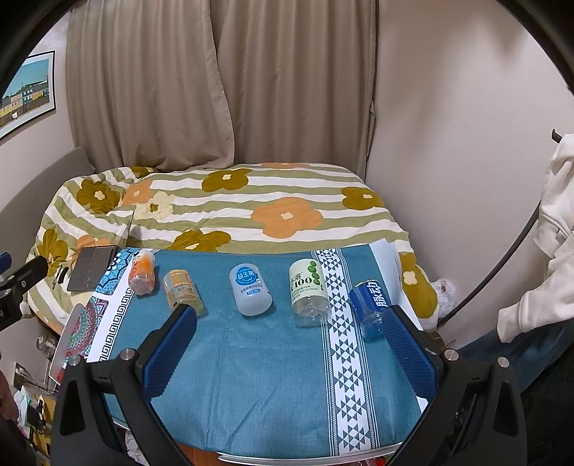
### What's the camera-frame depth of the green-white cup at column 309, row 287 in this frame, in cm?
It's roughly 34.8 cm from the lens.

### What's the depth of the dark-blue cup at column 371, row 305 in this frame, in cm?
It's roughly 32.4 cm from the lens.

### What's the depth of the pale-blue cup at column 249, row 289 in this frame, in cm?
It's roughly 34.6 cm from the lens.

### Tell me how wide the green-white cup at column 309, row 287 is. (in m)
I'd estimate 0.059 m.

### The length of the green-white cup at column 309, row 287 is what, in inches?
It measures roughly 4.7 in.

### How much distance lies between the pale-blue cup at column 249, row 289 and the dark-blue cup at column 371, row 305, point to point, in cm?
~19.8 cm

